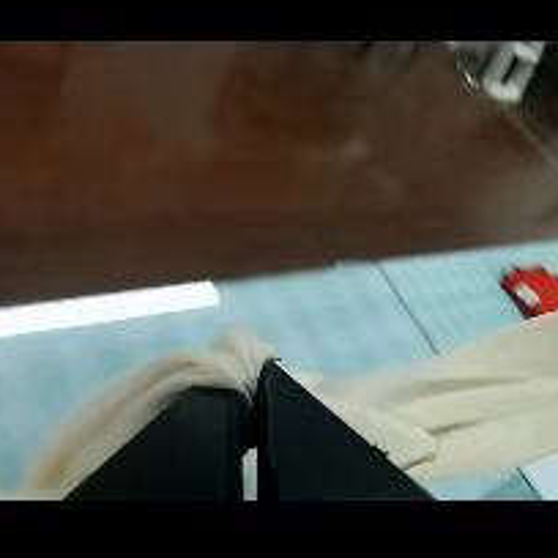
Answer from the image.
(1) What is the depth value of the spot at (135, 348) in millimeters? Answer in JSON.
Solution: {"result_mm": 753}
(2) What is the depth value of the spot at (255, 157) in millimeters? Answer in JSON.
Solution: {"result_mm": 1154}
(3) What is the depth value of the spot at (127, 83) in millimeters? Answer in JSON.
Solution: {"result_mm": 1102}
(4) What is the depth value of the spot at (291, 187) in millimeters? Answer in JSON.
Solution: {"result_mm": 1148}
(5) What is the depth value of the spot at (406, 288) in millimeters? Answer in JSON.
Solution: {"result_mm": 1118}
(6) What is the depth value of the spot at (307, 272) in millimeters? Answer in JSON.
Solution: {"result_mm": 1009}
